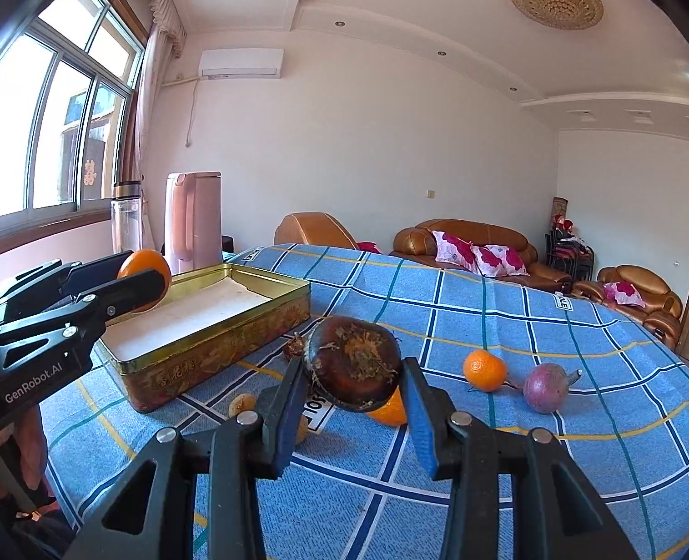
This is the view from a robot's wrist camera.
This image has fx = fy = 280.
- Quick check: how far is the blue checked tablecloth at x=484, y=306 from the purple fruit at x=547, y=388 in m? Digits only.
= 0.215
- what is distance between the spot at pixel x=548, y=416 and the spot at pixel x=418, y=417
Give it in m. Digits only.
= 0.220
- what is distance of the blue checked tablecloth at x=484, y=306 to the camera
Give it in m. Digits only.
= 0.394
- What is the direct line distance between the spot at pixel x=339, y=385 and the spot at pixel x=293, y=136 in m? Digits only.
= 2.673
